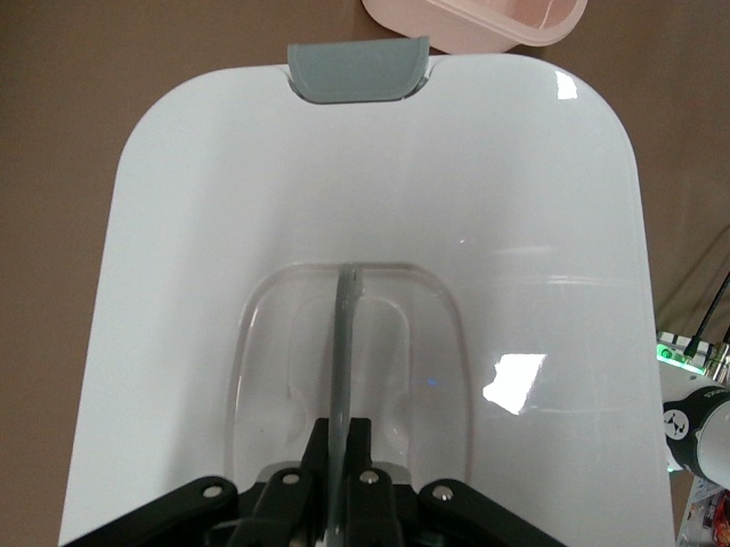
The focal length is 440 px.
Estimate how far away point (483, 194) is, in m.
0.19
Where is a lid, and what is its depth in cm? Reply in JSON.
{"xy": [376, 182], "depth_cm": 19.4}
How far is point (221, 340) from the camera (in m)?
0.19
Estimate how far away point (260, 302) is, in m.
0.20
